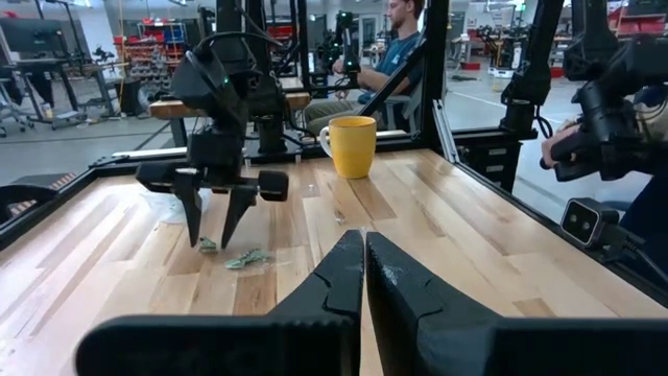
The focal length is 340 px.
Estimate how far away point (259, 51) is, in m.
0.639
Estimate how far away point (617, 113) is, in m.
0.430
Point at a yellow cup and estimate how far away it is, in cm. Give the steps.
Location: (350, 146)
Edges: (347, 115), (347, 178)
Size in the image = 178 - 115 = 63 px
Actual size: about 11.7 cm
Distance = focal length * actual size / size in the image = 340 * 11.7 / 63 = 63.1 cm
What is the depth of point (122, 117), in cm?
446.8
